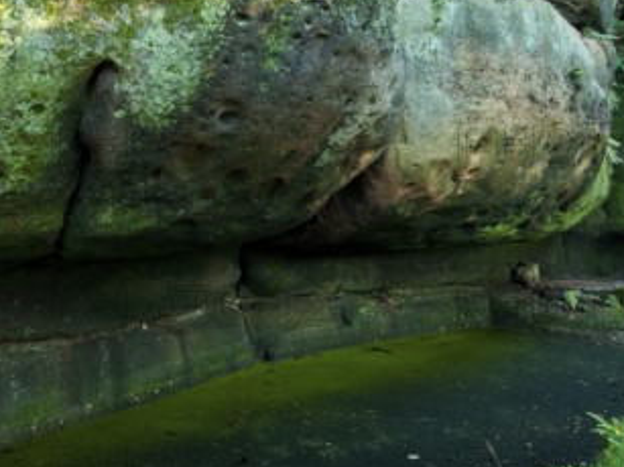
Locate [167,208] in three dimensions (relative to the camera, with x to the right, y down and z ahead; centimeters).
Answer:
(-117, -21, 512)

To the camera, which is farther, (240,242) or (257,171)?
(240,242)

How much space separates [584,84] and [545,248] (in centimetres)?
289

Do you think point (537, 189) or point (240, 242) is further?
point (537, 189)

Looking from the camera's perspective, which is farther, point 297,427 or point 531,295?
point 531,295

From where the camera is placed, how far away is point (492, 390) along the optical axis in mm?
6489

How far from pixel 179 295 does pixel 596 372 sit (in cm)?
444

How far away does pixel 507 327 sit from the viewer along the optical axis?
910cm

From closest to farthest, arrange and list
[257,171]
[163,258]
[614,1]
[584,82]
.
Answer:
1. [257,171]
2. [163,258]
3. [584,82]
4. [614,1]

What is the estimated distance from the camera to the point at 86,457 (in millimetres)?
4678

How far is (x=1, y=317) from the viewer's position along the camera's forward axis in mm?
5127

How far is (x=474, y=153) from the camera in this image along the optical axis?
7.14m

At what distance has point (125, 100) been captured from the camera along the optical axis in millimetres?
4224

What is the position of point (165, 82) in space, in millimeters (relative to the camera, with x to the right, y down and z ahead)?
(-1008, -1040, 4302)

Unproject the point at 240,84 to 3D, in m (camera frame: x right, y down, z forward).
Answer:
(-0.52, -1.07, 4.55)

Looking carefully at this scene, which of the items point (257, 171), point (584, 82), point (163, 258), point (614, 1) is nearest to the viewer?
point (257, 171)

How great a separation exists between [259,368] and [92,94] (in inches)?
142

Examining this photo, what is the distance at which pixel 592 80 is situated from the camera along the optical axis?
27.3ft

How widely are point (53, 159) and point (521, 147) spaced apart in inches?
208

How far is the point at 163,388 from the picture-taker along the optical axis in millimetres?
5937

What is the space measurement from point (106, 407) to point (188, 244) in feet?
5.12

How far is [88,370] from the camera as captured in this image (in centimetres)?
548

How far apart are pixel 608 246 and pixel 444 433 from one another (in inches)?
251
